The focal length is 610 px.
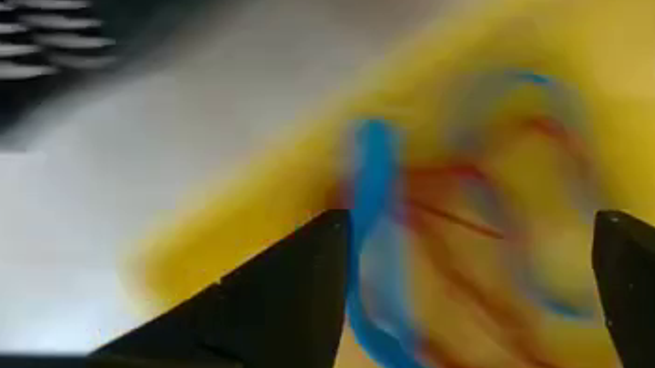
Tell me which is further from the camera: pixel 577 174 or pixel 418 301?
pixel 418 301

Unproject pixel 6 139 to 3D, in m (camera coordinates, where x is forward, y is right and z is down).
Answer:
(0.154, -0.075, -0.011)

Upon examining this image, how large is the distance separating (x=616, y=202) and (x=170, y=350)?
5.34 inches

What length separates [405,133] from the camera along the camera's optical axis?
0.173 m

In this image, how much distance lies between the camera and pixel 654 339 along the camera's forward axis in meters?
0.079

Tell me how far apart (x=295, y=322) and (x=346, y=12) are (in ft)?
0.393

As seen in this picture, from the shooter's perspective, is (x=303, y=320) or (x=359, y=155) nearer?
(x=303, y=320)

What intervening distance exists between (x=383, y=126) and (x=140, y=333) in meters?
0.118

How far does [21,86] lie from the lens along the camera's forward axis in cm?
16.3

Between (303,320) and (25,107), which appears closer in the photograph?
(303,320)

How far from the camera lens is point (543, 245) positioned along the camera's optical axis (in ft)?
0.548

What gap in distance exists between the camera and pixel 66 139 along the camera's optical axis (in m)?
0.215

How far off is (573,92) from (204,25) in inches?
4.44

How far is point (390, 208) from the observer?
0.585 ft

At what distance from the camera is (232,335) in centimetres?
6.5

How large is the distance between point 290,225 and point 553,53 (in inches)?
3.58

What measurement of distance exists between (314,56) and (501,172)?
6.5 cm

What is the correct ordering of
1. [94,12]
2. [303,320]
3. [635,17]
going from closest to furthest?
[303,320] < [635,17] < [94,12]

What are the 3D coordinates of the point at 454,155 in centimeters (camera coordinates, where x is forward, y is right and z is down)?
(17.0, 3.7, -0.8)

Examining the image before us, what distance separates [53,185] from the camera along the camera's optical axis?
0.220 metres

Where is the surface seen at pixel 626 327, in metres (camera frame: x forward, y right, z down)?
(0.087, 0.045, 0.022)

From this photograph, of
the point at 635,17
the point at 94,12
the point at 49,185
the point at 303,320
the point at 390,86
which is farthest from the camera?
the point at 49,185

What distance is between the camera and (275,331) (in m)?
0.070
